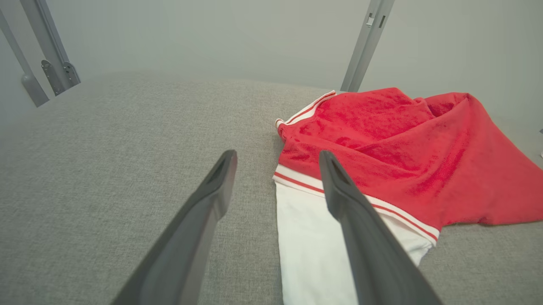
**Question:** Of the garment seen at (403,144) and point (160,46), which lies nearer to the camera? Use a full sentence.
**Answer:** In the depth comparison of the garment seen at (403,144) and point (160,46), the closer one is the garment seen at (403,144).

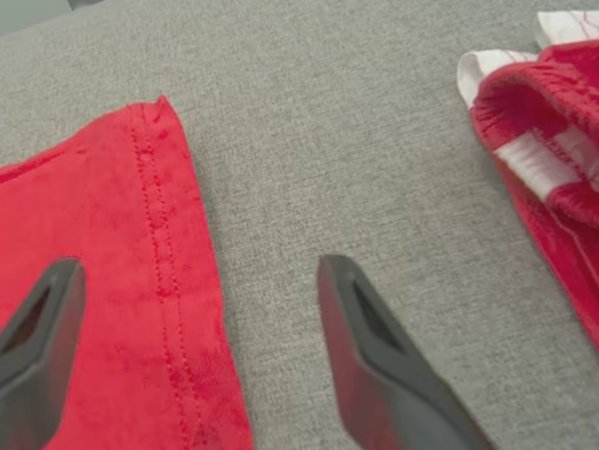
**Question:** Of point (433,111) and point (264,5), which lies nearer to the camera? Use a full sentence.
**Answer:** In the depth comparison of point (433,111) and point (264,5), the closer one is point (433,111).

